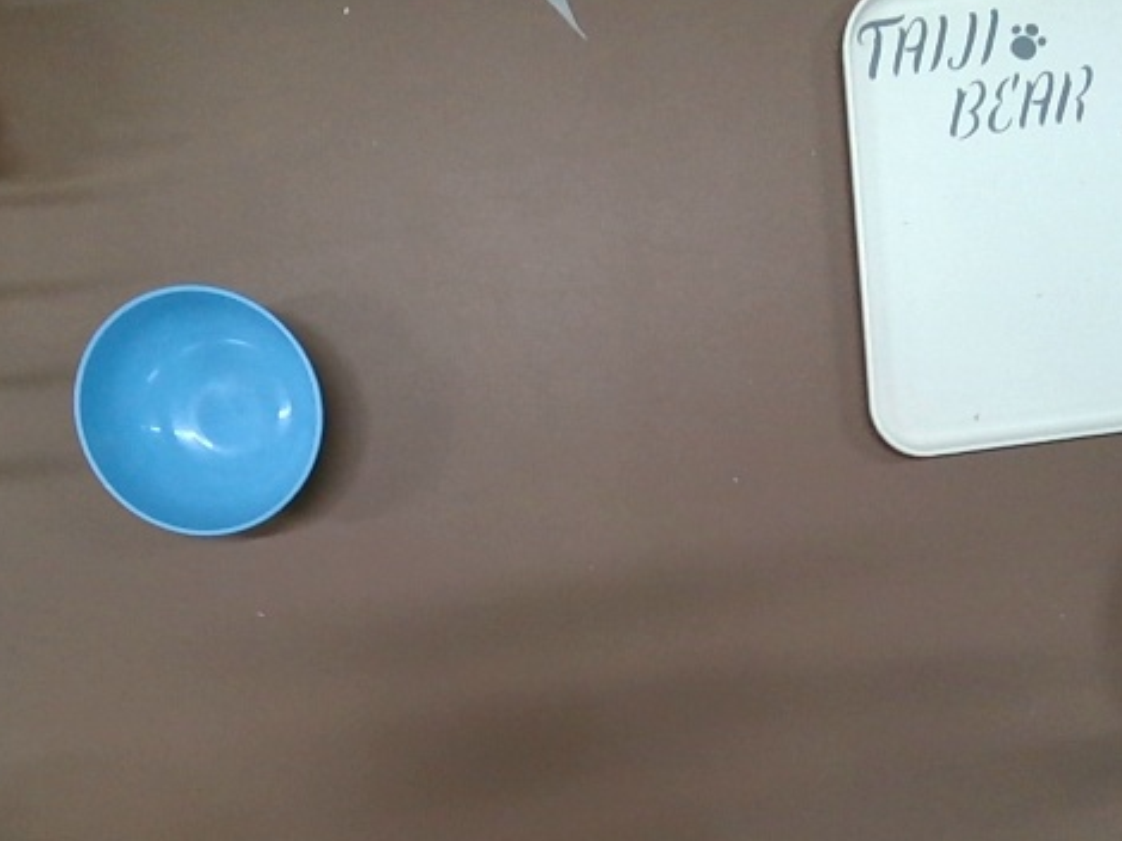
Give me the width of the blue bowl, please. (Unit: millimeters) Answer: Somewhere near 132 millimetres.
What's the z-distance of the cream bear tray from the camera? (Unit: millimeters) Answer: Looks like 527 millimetres.
